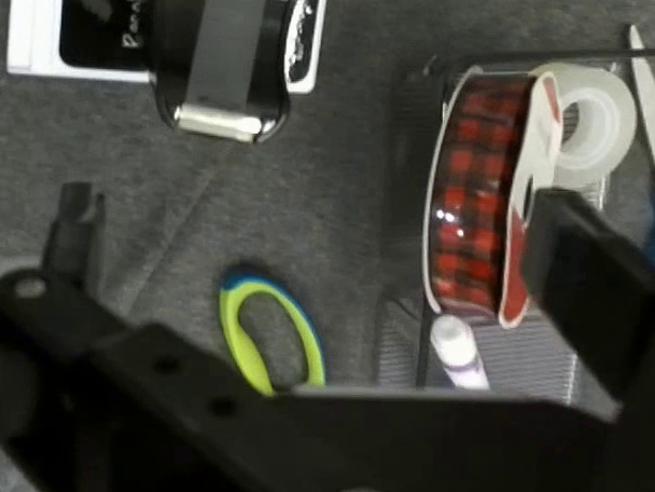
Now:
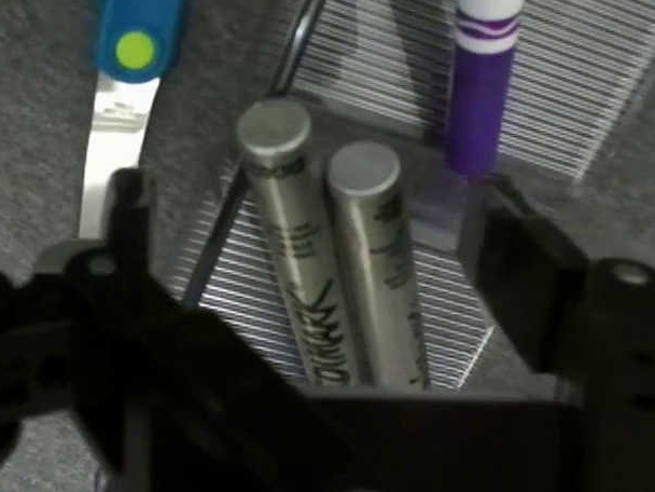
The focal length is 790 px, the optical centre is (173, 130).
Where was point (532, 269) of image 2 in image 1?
on the gripper
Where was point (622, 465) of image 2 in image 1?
on the gripper
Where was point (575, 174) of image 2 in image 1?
hidden
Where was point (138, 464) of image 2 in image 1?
on the gripper
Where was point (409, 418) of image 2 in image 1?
on the gripper
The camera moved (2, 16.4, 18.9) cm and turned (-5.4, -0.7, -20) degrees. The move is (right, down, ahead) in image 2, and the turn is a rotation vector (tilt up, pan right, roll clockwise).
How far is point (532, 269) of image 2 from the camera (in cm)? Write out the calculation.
In image 1: it moves with the camera, so can't triangulate
Depth: about 13.8 cm
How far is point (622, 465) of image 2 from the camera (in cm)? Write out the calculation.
In image 1: it moves with the camera, so can't triangulate
Depth: about 7.3 cm
